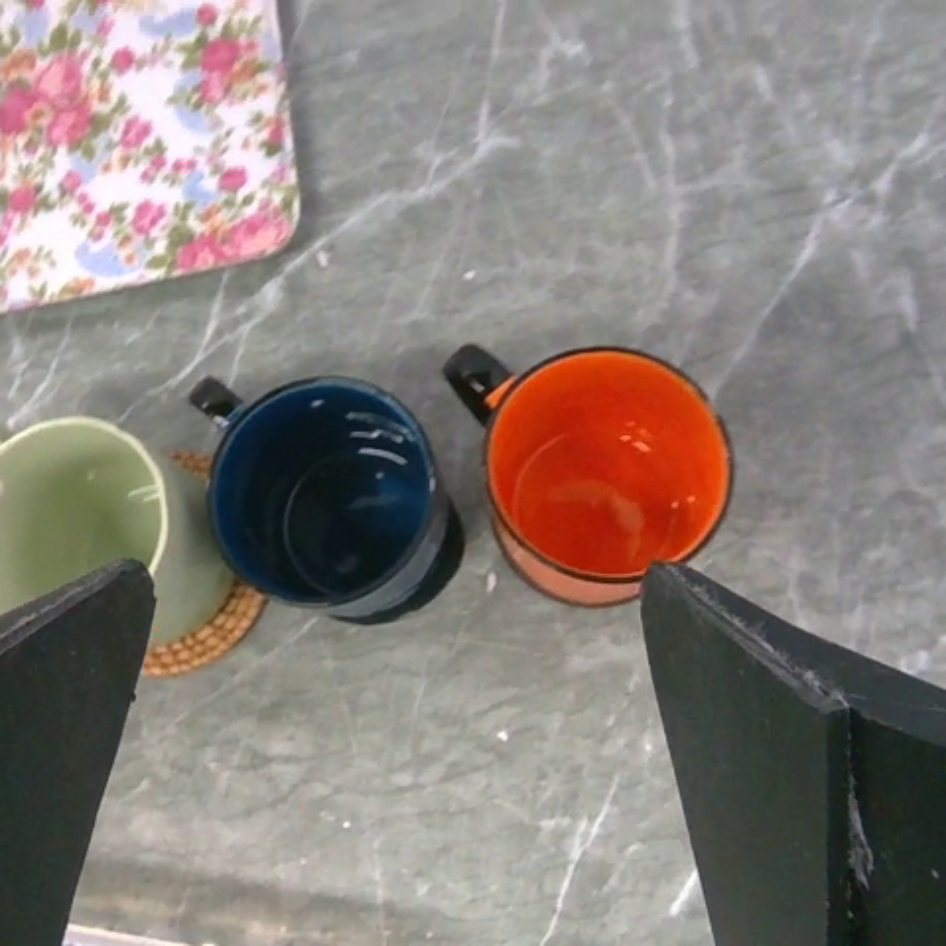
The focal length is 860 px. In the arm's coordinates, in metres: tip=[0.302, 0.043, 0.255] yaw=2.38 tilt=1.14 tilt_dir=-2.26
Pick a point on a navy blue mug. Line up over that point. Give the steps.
Navy blue mug: at (334, 513)
Spot straight below the gripper: (497, 651)
Gap right in the image ≈ -0.075 m
Gap up in the image ≈ 0.063 m
Image right, in the arm's axes = (cos(yaw), sin(yaw)) = (cos(2.38), sin(2.38)) = (-0.724, 0.690)
Image up, in the arm's axes = (-sin(yaw), cos(yaw)) = (-0.690, -0.724)
Move = gap right · image right + gap up · image up = -0.075 · (-0.724, 0.690) + 0.063 · (-0.690, -0.724) = (0.011, -0.097) m
New position = tip + move = (0.302, 0.043) + (0.011, -0.097) = (0.313, -0.054) m
Length of the move = √(0.011² + (-0.097)²) = 0.098 m
Lined up before the move (within 0.02 m)? 0.098 ≥ 0.02, so no
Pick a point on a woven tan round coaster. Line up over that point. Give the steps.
Woven tan round coaster: at (200, 649)
Spot straight below the gripper: (497, 651)
Gap right in the image ≈ -0.137 m
Gap up in the image ≈ 0.000 m
Image right, in the arm's axes = (cos(yaw), sin(yaw)) = (cos(2.38), sin(2.38)) = (-0.724, 0.690)
Image up, in the arm's axes = (-sin(yaw), cos(yaw)) = (-0.690, -0.724)
Move = gap right · image right + gap up · image up = -0.137 · (-0.724, 0.690) + 0.000 · (-0.690, -0.724) = (0.099, -0.095) m
New position = tip + move = (0.302, 0.043) + (0.099, -0.095) = (0.401, -0.052) m
Length of the move = √(0.099² + (-0.095)²) = 0.137 m
Lined up before the move (within 0.02 m)? 0.137 ≥ 0.02, so no
